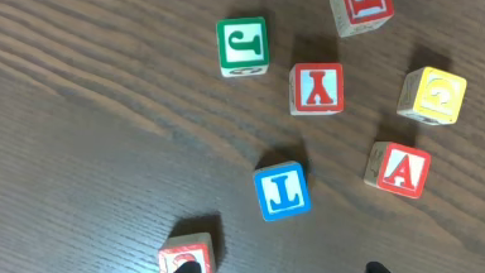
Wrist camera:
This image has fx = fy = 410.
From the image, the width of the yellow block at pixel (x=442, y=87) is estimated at 29 mm.
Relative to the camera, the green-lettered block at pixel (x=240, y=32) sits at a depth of 250 mm.
